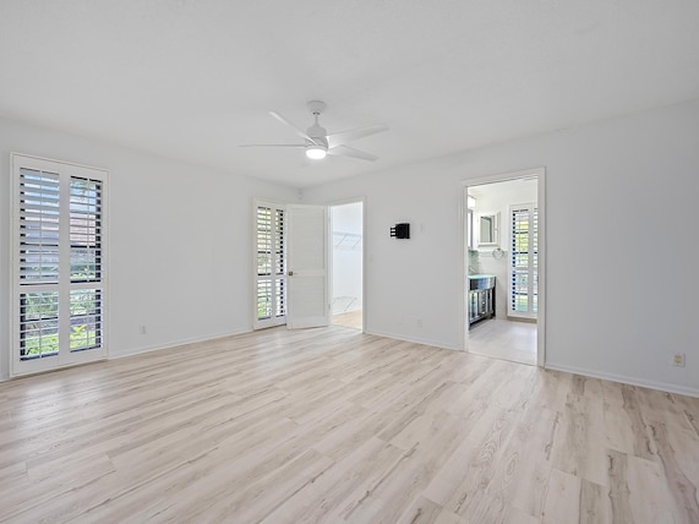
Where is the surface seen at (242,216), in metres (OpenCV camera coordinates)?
(-1.68, -0.72, 5.13)

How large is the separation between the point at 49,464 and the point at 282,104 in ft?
9.65

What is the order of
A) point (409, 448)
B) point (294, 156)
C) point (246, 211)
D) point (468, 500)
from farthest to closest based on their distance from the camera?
point (246, 211)
point (294, 156)
point (409, 448)
point (468, 500)

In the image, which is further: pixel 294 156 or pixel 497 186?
pixel 497 186

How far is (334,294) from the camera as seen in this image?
7.29 metres

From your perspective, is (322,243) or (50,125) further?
(322,243)

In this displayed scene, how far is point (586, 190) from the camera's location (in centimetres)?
344

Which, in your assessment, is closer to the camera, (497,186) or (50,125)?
(50,125)

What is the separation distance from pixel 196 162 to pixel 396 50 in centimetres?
332

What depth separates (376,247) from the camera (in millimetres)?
5127

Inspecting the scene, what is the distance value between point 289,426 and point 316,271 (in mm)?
3514

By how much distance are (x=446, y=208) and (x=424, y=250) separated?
621 millimetres

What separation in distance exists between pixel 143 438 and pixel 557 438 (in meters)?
2.71

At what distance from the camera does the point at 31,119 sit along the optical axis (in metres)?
3.08

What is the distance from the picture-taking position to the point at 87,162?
3568 millimetres

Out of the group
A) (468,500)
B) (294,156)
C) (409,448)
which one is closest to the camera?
(468,500)

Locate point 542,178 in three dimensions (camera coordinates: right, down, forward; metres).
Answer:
(2.07, -0.90, 3.68)

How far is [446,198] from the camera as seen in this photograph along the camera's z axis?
441 cm

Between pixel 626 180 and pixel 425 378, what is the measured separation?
2664 millimetres

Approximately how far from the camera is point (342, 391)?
9.67 feet

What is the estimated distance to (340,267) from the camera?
7.56 meters

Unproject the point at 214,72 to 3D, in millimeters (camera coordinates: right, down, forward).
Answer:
(-981, -1372, 2370)

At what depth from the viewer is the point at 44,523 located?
4.67 feet
